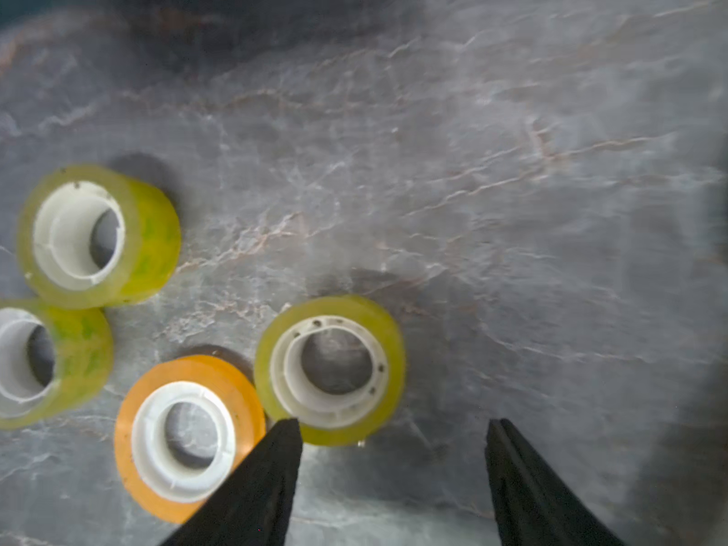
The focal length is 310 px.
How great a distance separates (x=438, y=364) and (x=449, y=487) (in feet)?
0.135

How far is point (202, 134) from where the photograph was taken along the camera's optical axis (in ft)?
0.414

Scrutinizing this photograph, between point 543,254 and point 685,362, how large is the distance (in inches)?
2.30

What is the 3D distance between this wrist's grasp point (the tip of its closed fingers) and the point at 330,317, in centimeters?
4.0

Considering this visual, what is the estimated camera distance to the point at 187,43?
128 mm

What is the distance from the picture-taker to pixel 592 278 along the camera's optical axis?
102 millimetres

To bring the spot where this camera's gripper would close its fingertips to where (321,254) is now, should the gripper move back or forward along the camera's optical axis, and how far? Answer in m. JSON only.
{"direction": "forward", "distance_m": 0.022}

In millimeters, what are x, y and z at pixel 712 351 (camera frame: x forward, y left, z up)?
(95, -120, -25)

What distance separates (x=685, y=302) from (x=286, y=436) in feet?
0.449

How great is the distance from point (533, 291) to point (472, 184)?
0.139 feet

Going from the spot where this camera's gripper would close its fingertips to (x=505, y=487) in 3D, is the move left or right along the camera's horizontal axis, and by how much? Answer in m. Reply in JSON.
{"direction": "right", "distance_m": 0.029}

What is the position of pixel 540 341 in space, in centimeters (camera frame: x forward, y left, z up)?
(10.5, -6.3, -2.3)

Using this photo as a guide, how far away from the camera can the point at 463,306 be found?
0.109 m

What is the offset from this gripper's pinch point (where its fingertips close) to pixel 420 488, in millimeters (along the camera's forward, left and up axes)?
(15, -12, -24)

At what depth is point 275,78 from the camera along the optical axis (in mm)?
122

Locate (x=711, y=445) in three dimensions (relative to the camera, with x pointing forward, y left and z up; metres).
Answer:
(0.095, -0.118, -0.055)

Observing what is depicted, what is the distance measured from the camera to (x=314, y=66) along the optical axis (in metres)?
0.119

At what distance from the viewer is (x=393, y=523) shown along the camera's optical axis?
0.370ft

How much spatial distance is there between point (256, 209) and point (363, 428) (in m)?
0.084

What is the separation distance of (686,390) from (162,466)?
0.620 ft

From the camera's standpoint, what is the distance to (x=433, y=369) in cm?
11.1

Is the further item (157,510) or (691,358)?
(157,510)

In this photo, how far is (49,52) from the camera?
138 mm
